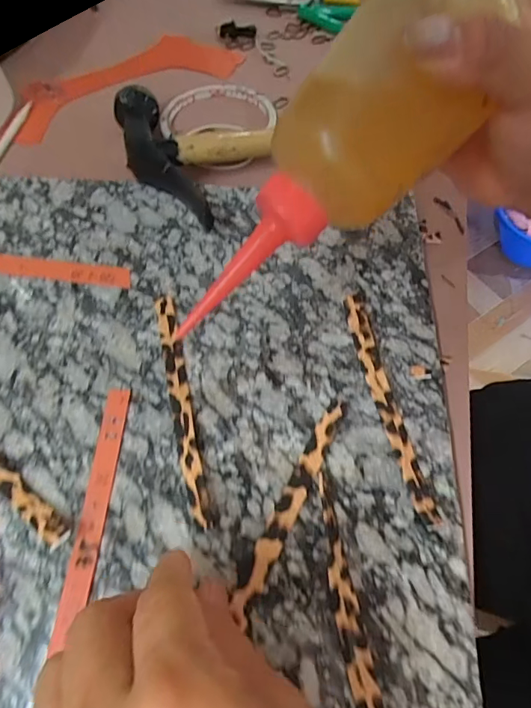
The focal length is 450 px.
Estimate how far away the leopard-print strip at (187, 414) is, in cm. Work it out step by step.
Opposite edges: (163, 297), (203, 529)
Real span ≈ 12.5 cm
Span in the image = sqrt((203 - 163)^2 + (529 - 297)^2) = 235 px
Distance = focal length * real span / span in the image = 450 * 12.5 / 235 = 23.9 cm
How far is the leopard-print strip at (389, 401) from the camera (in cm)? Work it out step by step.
Opposite edges: (348, 296), (432, 527)
Real span ≈ 13.0 cm
Span in the image = sqrt((432 - 348)^2 + (527 - 296)^2) = 246 px
Distance = focal length * real span / span in the image = 450 * 13.0 / 246 = 23.8 cm
